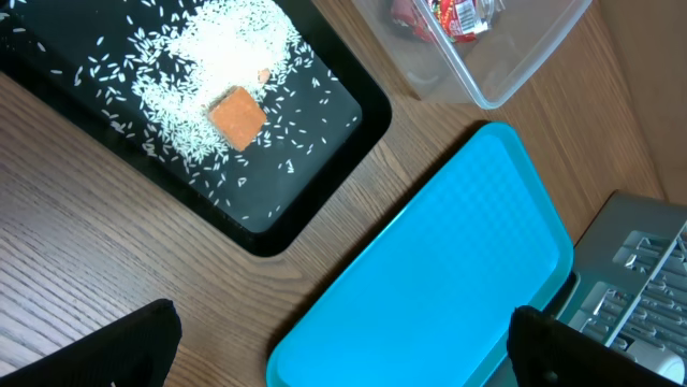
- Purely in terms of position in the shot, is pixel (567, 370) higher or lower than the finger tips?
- lower
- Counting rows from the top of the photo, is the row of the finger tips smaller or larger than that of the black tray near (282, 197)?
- larger
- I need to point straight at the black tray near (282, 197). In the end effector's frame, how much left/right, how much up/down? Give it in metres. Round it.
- left: 0.06 metres / down: 0.08 metres
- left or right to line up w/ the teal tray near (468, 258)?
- right
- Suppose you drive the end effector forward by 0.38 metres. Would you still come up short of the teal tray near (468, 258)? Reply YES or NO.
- NO
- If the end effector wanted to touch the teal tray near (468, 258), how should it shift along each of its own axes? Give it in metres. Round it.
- right: 0.16 metres / down: 0.20 metres / forward: 0.30 metres
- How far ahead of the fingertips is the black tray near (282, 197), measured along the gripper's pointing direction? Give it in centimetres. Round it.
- 23 centimetres
